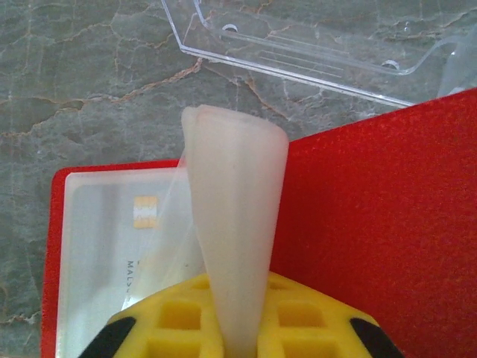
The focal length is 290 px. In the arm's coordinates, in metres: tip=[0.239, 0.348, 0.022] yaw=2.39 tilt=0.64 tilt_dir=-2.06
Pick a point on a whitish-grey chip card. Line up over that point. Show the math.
Whitish-grey chip card: pixel (112, 239)
Going straight down, the gripper lands at: (247, 281)
Error right in the picture ~ -0.053 m
Error up in the picture ~ 0.014 m
Picture right, in the arm's axes = (cos(yaw), sin(yaw)) = (cos(2.39), sin(2.39)) = (-0.731, 0.683)
Picture up, in the arm's axes = (-sin(yaw), cos(yaw)) = (-0.683, -0.731)
Move = error right * picture right + error up * picture up = -0.053 * (-0.731, 0.683) + 0.014 * (-0.683, -0.731) = (0.029, -0.046) m
Goal = tip + move = (0.239, 0.348) + (0.029, -0.046) = (0.268, 0.302) m
Length of the move = sqrt(0.029**2 + (-0.046)**2) = 0.054 m
Lined up to begin with (within 0.02 m)? 0.054 >= 0.02, so no
